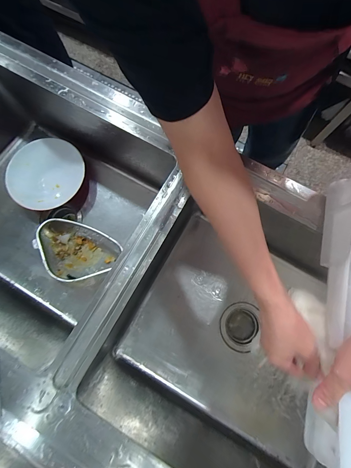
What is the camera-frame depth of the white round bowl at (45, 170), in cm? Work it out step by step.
Edges: (4, 174), (85, 174)
Physical size parallel to the image plane ≈ 21.8 cm
Size in the image = 85 - 4 = 81 px
Focal length ≈ 260 px
Distance from the camera = focal length * physical size / size in the image = 260 * 21.8 / 81 = 70.0 cm
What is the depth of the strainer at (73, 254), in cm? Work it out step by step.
Edges: (37, 249), (122, 249)
Physical size parallel to the image plane ≈ 20.9 cm
Size in the image = 122 - 37 = 85 px
Distance from the camera = focal length * physical size / size in the image = 260 * 20.9 / 85 = 63.9 cm
